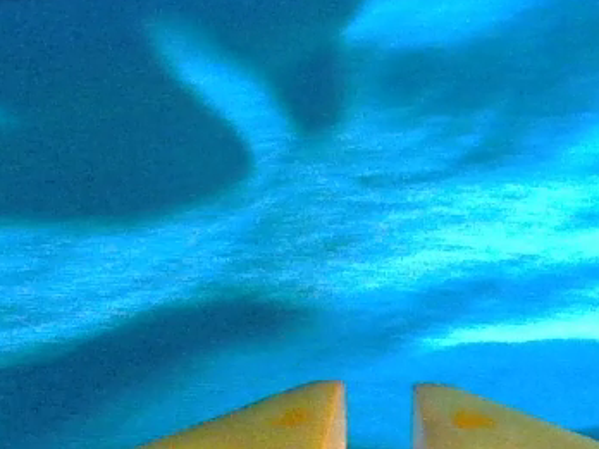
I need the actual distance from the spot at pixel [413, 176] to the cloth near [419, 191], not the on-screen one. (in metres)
about 0.003 m
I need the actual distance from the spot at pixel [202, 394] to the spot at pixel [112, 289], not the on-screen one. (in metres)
about 0.025 m
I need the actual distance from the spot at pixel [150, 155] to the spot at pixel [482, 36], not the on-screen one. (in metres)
about 0.041 m
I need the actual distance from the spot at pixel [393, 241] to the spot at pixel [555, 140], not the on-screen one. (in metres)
about 0.026 m
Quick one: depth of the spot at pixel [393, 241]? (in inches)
about 3.7 in
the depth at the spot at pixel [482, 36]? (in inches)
about 3.0 in
